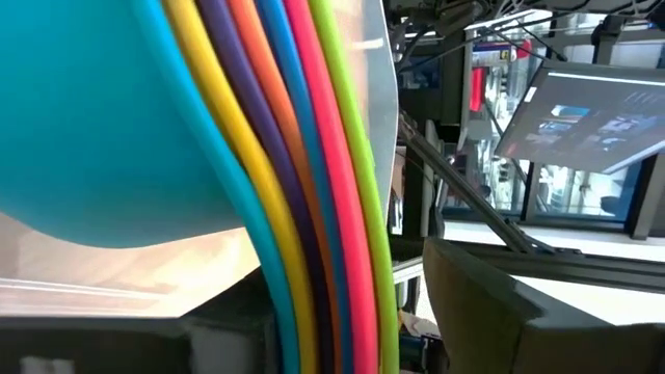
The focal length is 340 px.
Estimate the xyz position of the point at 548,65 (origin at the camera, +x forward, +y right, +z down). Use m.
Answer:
(0.692, 0.440, -0.259)

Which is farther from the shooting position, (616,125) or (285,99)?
(616,125)

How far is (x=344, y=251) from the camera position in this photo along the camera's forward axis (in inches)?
2.60

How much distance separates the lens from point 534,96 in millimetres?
780

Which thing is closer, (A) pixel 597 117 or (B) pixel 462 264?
(B) pixel 462 264

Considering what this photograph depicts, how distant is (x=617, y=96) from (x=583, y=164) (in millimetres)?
462

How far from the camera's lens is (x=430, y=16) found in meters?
0.430

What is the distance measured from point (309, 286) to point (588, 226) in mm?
3906

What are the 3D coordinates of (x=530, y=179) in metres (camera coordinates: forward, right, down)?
(3.401, 1.979, -0.118)

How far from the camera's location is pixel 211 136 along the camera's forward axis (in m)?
0.062

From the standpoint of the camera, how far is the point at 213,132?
6.2 cm

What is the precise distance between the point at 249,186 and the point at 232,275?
0.521ft

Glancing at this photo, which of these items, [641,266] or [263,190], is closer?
[263,190]

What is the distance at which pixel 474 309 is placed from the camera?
74mm

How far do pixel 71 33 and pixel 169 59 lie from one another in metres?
0.029

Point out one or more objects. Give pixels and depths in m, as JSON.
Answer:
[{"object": "stacked handles", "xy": [313, 209], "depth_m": 0.068}]

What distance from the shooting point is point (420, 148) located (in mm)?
494

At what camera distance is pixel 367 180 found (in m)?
0.067
